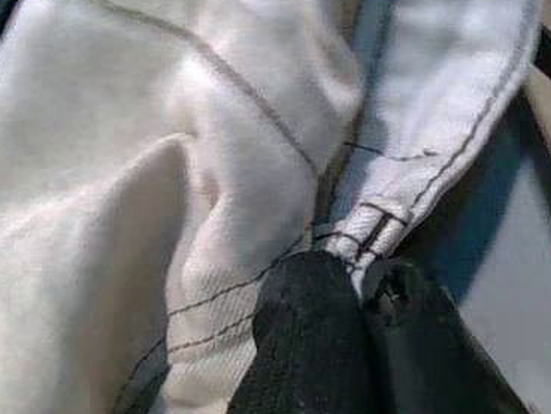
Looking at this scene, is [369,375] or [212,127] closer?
[369,375]

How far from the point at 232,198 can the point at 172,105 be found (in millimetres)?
18

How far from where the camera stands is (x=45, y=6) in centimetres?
10.3

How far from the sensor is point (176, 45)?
9.9cm

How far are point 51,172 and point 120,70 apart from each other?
0.078 ft

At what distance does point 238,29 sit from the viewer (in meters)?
0.095

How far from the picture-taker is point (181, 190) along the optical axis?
0.342 feet

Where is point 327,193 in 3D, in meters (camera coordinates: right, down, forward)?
(0.009, -0.002, 0.107)

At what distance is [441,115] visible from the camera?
108mm

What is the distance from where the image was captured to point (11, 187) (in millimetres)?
111

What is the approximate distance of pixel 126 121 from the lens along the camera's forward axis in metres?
0.105

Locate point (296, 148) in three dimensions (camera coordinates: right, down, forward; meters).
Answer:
(0.003, -0.009, 0.100)

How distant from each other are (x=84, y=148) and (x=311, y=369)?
0.215ft

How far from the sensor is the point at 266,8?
3.77 inches

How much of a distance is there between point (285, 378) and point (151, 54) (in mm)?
60

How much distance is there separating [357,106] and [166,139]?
0.111 feet

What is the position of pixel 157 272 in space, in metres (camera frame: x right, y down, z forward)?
(-0.021, 0.012, 0.107)

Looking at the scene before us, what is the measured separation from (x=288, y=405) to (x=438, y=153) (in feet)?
0.194

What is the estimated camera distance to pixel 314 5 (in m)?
0.096

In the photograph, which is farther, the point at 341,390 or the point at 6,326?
the point at 6,326

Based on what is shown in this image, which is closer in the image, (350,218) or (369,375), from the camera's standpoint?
(369,375)
